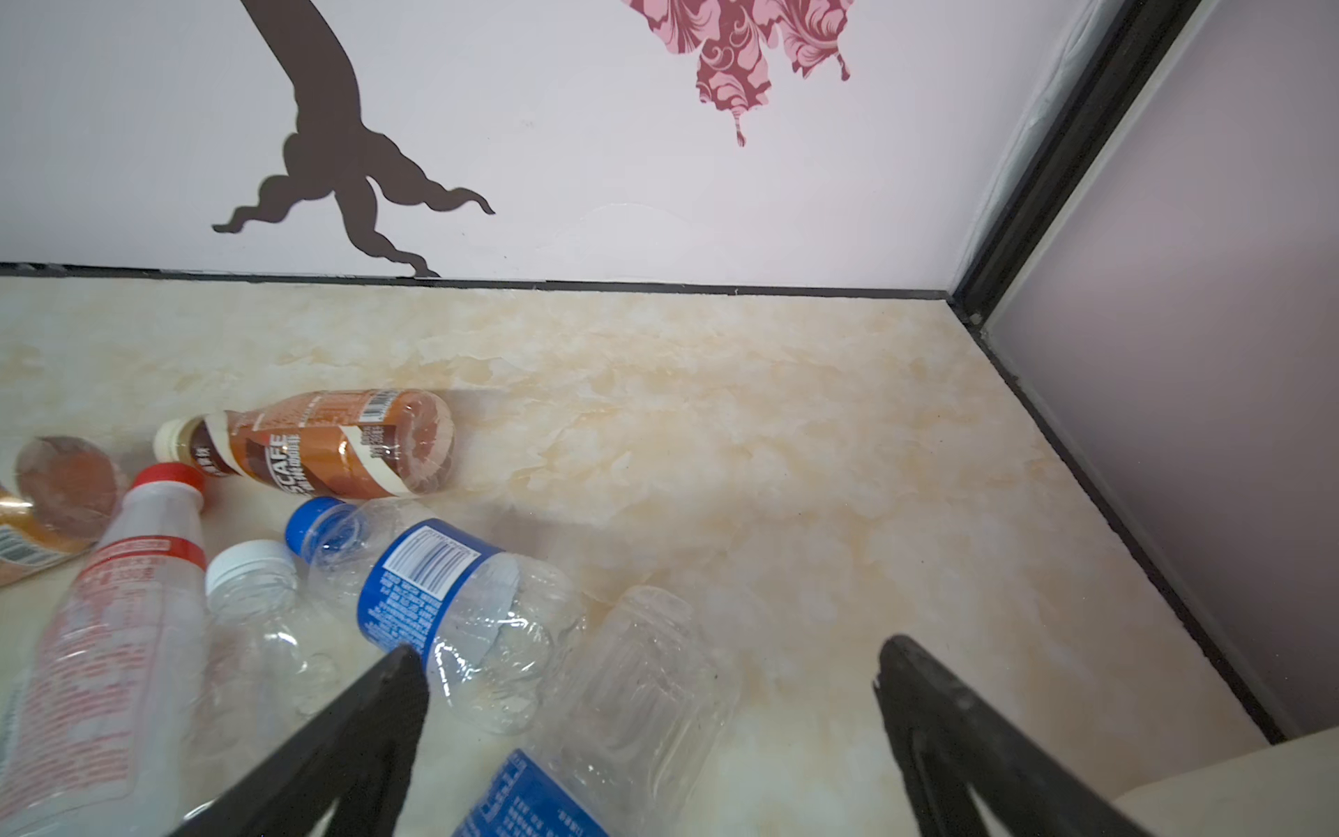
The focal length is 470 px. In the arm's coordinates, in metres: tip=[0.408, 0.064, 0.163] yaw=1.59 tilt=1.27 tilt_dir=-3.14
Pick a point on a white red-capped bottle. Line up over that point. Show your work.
White red-capped bottle: at (100, 716)
Going straight down, the gripper lands at: (636, 767)
Offset right in the image ≈ -0.187 m
Offset up in the image ≈ 0.015 m
Image right, in the arm's axes = (cos(yaw), sin(yaw)) = (cos(1.59), sin(1.59)) = (-0.019, 1.000)
Image up, in the arm's axes = (-sin(yaw), cos(yaw)) = (-1.000, -0.019)
Move = offset right × image right + offset up × image up = -0.187 × (-0.019, 1.000) + 0.015 × (-1.000, -0.019) = (-0.011, -0.187) m
Target = tip + move = (0.408, 0.064) + (-0.011, -0.187) = (0.397, -0.123) m
Length of the move = √((-0.011)² + (-0.187)²) = 0.187 m
Lined up before the move (within 0.02 m)? 0.187 ≥ 0.02, so no
